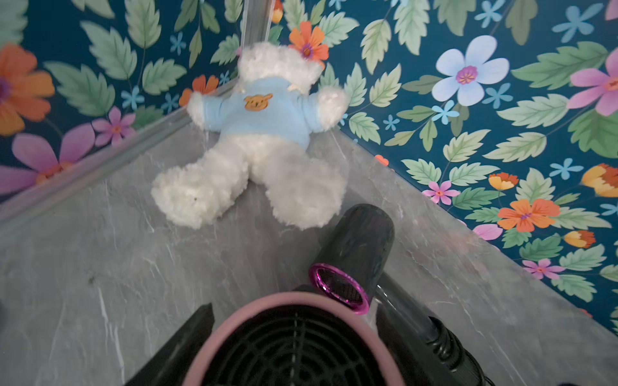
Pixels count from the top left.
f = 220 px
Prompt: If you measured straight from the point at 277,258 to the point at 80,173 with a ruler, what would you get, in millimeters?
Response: 251 millimeters

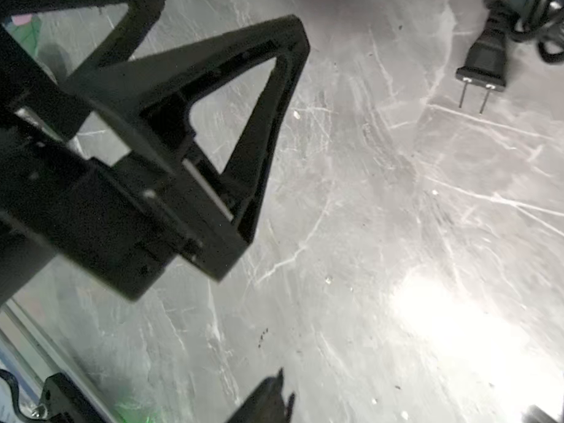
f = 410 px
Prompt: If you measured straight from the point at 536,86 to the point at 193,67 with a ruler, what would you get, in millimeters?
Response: 157 millimeters

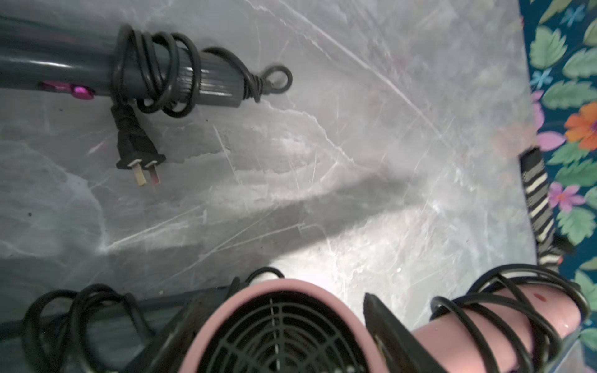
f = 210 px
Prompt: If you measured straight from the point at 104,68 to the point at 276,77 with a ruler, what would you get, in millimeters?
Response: 130 millimeters

